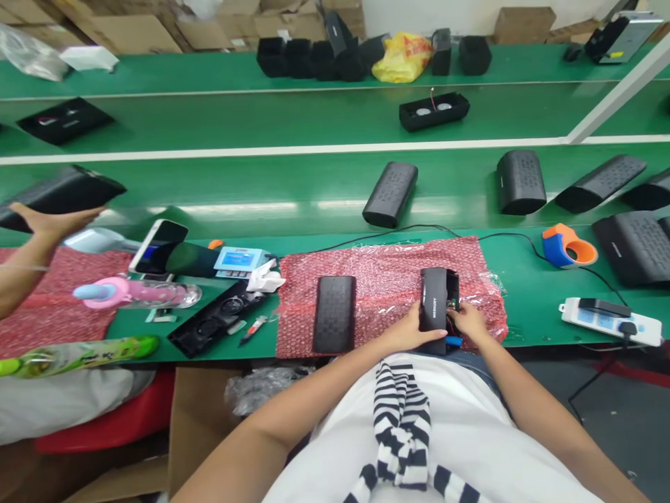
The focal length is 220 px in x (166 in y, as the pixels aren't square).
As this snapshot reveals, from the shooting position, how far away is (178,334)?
25.70 inches

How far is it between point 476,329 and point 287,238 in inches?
23.39

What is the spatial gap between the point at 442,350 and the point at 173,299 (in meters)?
0.632

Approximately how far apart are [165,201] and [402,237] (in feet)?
2.596

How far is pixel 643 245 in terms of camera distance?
32.2cm

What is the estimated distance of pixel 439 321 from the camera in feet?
1.296

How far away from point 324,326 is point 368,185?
0.539 meters

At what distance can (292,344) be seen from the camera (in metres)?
0.572

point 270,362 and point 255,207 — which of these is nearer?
point 255,207

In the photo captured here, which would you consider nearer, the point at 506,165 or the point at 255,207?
the point at 506,165

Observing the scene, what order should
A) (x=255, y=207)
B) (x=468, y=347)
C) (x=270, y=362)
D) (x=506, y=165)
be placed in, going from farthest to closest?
(x=270, y=362), (x=255, y=207), (x=506, y=165), (x=468, y=347)

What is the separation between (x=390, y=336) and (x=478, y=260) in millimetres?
346

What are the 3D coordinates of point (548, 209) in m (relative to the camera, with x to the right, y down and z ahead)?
(0.621, -0.168, 0.506)

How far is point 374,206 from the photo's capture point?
0.558 meters

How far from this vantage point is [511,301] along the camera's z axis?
1.465 feet

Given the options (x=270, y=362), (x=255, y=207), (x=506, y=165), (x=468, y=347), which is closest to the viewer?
(x=468, y=347)

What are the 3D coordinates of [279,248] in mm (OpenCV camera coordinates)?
(-153, -10, 731)

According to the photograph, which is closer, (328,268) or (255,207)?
(328,268)

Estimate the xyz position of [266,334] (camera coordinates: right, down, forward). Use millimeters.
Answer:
(-157, 269, 607)

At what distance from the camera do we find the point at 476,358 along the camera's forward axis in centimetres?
38.4

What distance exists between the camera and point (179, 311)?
2.336ft

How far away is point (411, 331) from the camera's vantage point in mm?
374

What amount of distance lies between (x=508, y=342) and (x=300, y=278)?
55.7cm
